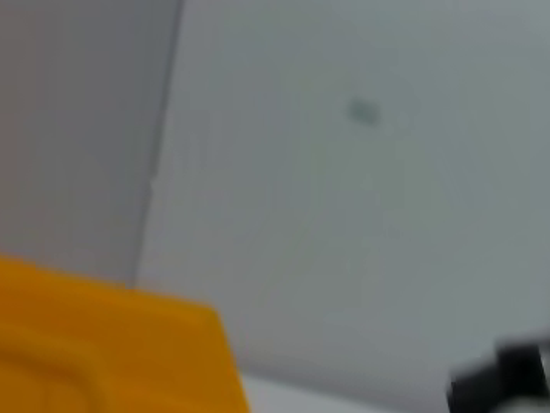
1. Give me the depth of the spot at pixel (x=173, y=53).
91.5 cm
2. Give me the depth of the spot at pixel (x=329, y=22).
86.7 cm
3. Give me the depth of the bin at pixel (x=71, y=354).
45.2 cm
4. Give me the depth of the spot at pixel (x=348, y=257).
87.5 cm
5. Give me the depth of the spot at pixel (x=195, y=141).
91.4 cm
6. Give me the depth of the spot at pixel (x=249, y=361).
91.0 cm
